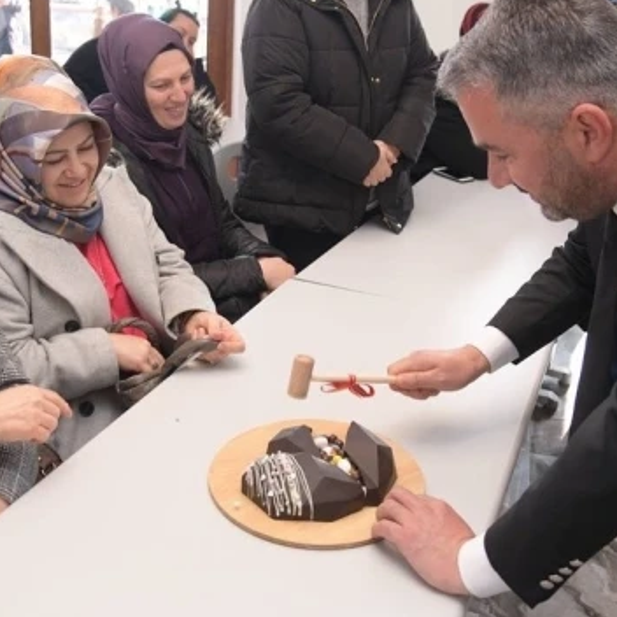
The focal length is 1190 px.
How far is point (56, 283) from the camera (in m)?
2.028
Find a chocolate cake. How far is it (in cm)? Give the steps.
Position in the image: (319, 474)
Edge pixels: (241, 484), (393, 465)
Apparent size = √((393 − 241)² + (484 − 465)²) = 153 px
True size ≈ 20.7 cm
Distance from the camera = focal length × true size ÷ apparent size = 1190 × 20.7 ÷ 153 = 161.0 cm
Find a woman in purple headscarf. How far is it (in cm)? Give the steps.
Position in the image: (181, 158)
Edge pixels: (114, 21), (248, 309)
Apparent size = √((248 − 114)² + (309 − 21)²) = 318 px
True size ≈ 67.1 cm
Distance from the camera = focal length × true size ÷ apparent size = 1190 × 67.1 ÷ 318 = 251.1 cm
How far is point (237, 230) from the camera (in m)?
2.694
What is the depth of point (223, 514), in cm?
156.9
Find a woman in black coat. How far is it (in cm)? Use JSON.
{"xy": [333, 74], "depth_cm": 266.7}
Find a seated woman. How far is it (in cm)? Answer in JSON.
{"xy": [69, 246], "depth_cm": 208.0}
